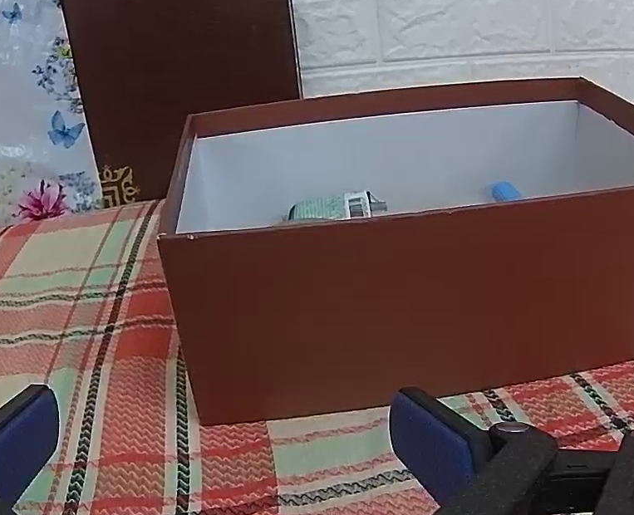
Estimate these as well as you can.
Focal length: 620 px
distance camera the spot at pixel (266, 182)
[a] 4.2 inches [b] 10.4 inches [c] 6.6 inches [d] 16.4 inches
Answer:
[d] 16.4 inches
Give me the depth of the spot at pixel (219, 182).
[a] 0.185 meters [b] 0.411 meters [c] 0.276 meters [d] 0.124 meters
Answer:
[b] 0.411 meters
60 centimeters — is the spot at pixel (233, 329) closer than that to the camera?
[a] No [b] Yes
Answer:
[b] Yes
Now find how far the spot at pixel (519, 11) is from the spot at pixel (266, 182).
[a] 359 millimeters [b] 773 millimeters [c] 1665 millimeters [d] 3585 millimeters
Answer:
[a] 359 millimeters
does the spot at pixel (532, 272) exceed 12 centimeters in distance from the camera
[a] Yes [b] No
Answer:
[a] Yes
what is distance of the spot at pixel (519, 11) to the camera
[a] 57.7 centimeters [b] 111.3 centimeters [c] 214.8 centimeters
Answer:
[a] 57.7 centimeters
